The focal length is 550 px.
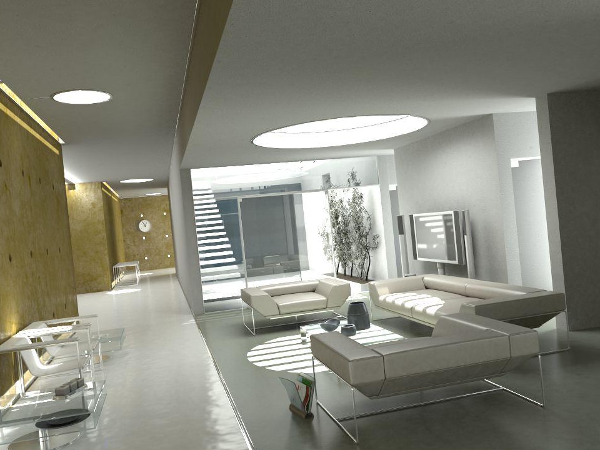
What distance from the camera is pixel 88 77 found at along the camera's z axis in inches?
235

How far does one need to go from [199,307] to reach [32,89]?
5.19 meters

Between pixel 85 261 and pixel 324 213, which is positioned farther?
pixel 85 261

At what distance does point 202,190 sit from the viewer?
1029cm

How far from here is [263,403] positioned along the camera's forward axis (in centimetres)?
478

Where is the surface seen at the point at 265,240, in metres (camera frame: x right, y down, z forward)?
(-0.65, 0.29, 10.53)

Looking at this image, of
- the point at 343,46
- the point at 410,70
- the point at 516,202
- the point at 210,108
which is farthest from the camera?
the point at 516,202

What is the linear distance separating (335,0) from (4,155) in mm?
4543

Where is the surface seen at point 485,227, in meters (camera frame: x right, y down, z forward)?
(2.57, 0.04, 7.70)

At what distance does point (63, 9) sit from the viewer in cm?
416

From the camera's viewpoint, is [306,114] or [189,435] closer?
[189,435]

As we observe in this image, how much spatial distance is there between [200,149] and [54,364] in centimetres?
367

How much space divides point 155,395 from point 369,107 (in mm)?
3708

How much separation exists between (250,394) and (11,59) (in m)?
3.83

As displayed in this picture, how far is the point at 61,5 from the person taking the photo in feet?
13.4

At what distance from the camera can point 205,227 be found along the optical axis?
33.8 feet

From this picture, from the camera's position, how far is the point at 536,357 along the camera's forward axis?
5.41 m

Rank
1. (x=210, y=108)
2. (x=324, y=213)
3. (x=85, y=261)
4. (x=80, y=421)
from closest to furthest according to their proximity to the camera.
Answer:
1. (x=80, y=421)
2. (x=210, y=108)
3. (x=324, y=213)
4. (x=85, y=261)

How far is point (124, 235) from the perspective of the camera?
24344 mm

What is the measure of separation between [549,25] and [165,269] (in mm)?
22203

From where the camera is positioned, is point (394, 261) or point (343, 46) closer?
point (343, 46)

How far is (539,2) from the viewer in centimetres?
334

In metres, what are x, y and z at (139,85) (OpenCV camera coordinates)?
(-1.88, -1.63, 6.47)
